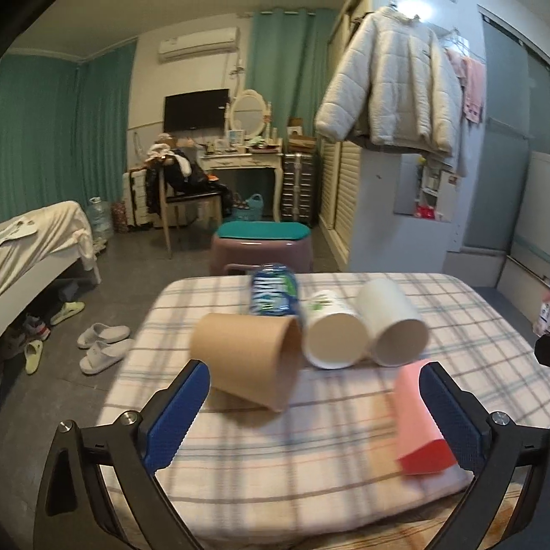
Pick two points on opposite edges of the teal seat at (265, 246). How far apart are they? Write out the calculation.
Real size ≈ 31.9 cm
Opposite edges: (211, 248), (311, 246)
Size in pixels = √((311 - 211)² + (248 - 246)²) = 100 px
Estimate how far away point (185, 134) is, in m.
2.139
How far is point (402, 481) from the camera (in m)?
0.164
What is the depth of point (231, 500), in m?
0.143
